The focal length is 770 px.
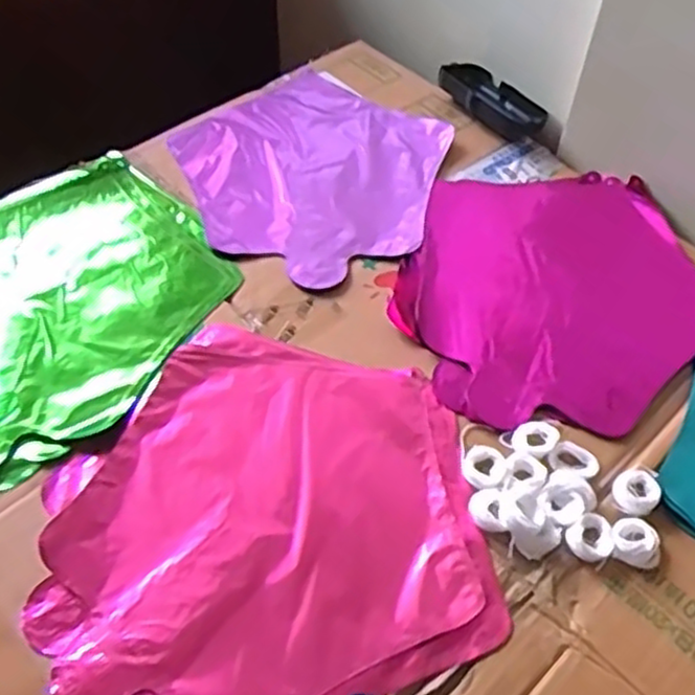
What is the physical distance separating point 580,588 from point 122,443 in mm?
286

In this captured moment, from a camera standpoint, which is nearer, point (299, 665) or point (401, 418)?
point (299, 665)

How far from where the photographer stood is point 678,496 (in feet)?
1.545

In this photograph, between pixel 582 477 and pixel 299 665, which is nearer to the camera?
pixel 299 665

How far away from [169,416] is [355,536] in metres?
0.145

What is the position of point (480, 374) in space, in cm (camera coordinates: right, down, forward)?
(9.1, 1.8, 52.3)

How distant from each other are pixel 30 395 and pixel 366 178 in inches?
12.74

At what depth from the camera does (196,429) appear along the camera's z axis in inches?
19.38

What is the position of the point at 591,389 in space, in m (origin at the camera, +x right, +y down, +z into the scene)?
(0.165, 0.028, 0.519)

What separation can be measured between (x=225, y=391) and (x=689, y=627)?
12.09 inches

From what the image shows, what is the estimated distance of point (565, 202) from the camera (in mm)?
648

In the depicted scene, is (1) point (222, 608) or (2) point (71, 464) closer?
(1) point (222, 608)

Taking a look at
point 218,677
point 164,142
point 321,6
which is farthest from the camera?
point 321,6

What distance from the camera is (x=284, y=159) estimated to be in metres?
0.664

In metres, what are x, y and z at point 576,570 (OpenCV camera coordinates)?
(0.131, 0.128, 0.444)

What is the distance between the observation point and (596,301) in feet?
1.888

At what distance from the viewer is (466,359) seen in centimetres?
53.0

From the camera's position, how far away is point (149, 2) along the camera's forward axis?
0.983 metres

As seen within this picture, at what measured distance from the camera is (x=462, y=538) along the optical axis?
451 mm

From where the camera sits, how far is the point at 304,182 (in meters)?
0.646

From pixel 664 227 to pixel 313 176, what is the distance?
295mm

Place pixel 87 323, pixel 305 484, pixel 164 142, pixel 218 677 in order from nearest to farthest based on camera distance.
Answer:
pixel 218 677 < pixel 305 484 < pixel 87 323 < pixel 164 142

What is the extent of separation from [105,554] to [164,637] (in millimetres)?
59
